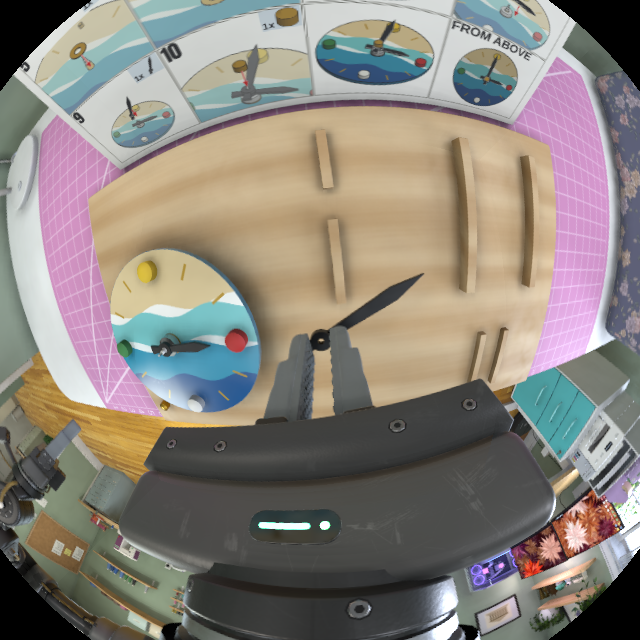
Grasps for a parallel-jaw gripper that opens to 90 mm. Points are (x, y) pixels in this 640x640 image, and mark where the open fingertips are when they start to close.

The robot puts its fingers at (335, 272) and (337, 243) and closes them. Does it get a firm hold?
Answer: No

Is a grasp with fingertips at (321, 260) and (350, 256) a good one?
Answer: Yes

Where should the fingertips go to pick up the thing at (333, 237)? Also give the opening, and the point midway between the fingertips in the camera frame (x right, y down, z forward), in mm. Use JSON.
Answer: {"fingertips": [[317, 262], [355, 259]], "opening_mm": 31, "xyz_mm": [14, -48, 189]}

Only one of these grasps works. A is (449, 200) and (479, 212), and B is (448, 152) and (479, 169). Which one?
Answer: A

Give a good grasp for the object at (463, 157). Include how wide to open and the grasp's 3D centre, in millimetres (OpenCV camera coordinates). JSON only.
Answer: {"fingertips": [[450, 213], [480, 215]], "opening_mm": 34, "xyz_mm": [128, -93, 167]}

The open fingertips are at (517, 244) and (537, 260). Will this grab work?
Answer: Yes

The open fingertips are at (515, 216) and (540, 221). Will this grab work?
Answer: Yes

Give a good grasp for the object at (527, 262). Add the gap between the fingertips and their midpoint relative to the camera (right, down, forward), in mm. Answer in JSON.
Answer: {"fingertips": [[514, 218], [541, 221]], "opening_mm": 48, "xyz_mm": [216, -103, 162]}

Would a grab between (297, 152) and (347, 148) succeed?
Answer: Yes

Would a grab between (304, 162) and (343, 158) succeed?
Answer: Yes

